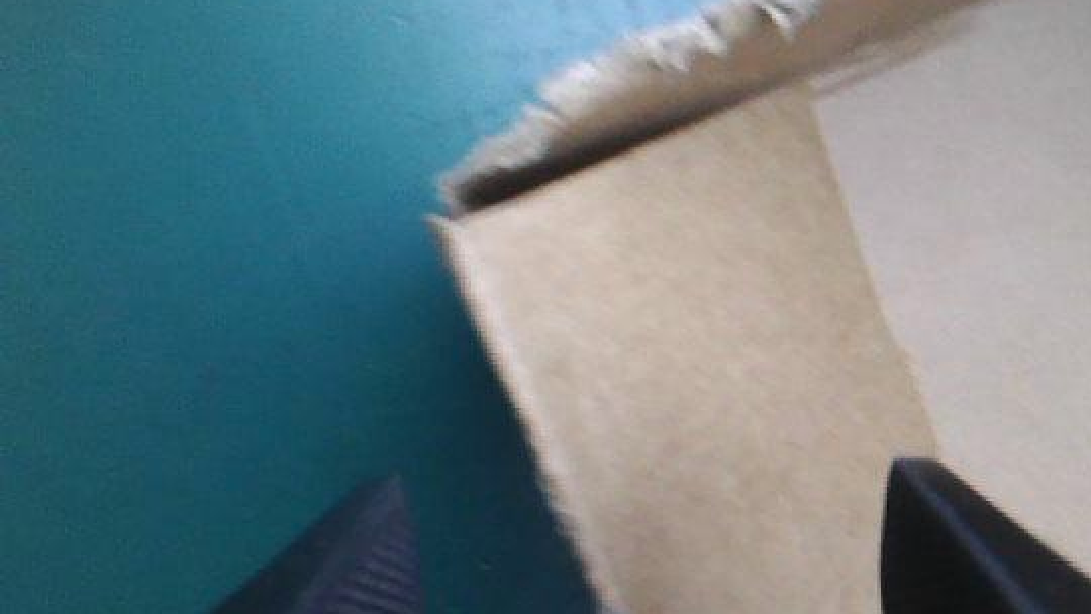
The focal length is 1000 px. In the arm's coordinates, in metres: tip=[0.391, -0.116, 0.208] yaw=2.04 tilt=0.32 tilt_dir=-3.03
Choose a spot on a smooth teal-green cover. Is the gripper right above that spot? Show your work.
Smooth teal-green cover: at (257, 37)
Where the gripper would land: (586, 383)
Gap right in the image: about -0.071 m
Gap up in the image: about 0.082 m
Image right, in the arm's axes = (cos(yaw), sin(yaw)) = (cos(2.04), sin(2.04)) = (-0.452, 0.892)
Image up, in the arm's axes = (-sin(yaw), cos(yaw)) = (-0.892, -0.452)
Move = gap right * image right + gap up * image up = -0.071 * (-0.452, 0.892) + 0.082 * (-0.892, -0.452) = (-0.041, -0.100) m
New position = tip + move = (0.391, -0.116) + (-0.041, -0.100) = (0.350, -0.216) m
Length of the move = sqrt((-0.041)^2 + (-0.100)^2) = 0.108 m
Lined up (within 0.02 m)? 0.108 >= 0.02, so no
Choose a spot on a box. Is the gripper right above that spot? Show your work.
Box: at (944, 196)
Where the gripper would land: (586, 383)
Gap right in the image: about 0.087 m
Gap up in the image: about 0.042 m
Image right, in the arm's axes = (cos(yaw), sin(yaw)) = (cos(2.04), sin(2.04)) = (-0.452, 0.892)
Image up, in the arm's axes = (-sin(yaw), cos(yaw)) = (-0.892, -0.452)
Move = gap right * image right + gap up * image up = 0.087 * (-0.452, 0.892) + 0.042 * (-0.892, -0.452) = (-0.077, 0.059) m
New position = tip + move = (0.391, -0.116) + (-0.077, 0.059) = (0.314, -0.057) m
Length of the move = sqrt((-0.077)^2 + 0.059^2) = 0.097 m
Lined up (within 0.02 m)? 0.097 >= 0.02, so no
